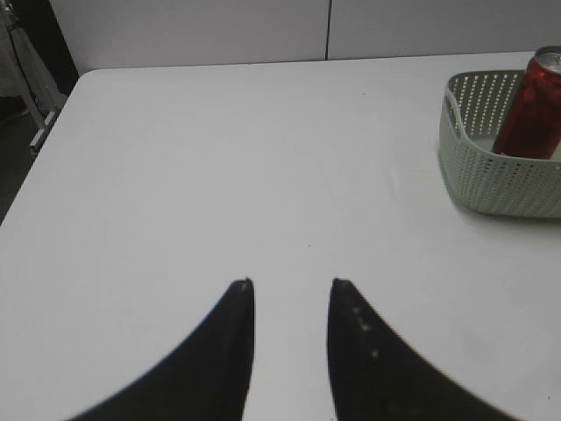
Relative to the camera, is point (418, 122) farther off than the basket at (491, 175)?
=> Yes.
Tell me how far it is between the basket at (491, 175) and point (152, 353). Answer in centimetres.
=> ~32.9 cm
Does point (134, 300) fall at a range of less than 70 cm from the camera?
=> Yes.
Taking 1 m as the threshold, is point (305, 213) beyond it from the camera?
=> No.
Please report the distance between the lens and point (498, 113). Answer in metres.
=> Maybe 0.516 m.
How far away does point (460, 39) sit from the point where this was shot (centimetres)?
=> That's 67.1 cm.
